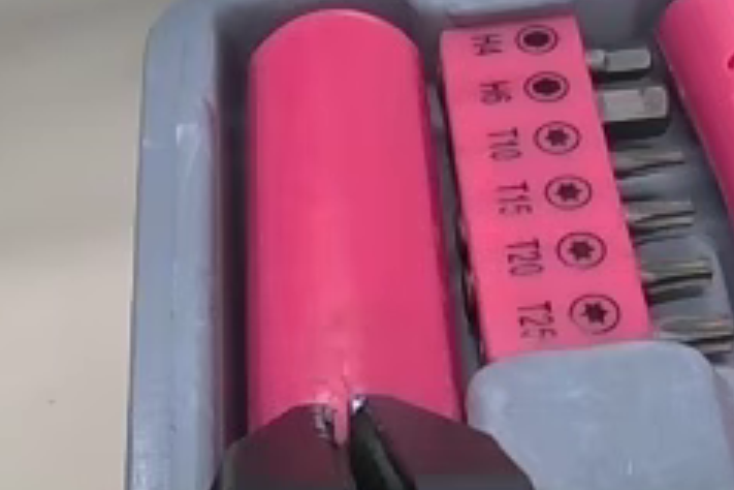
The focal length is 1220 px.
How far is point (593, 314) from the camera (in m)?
0.118
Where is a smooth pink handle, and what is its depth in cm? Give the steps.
Location: (348, 262)
Edges: (249, 220), (438, 211)
Apparent size = √((438 − 249)² + (220 − 211)²) = 189 px
Actual size ≈ 1.9 cm
Depth = focal length × actual size / apparent size = 1220 × 1.9 / 189 = 12.3 cm
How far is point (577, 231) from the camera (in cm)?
12.0
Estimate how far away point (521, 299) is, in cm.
11.8
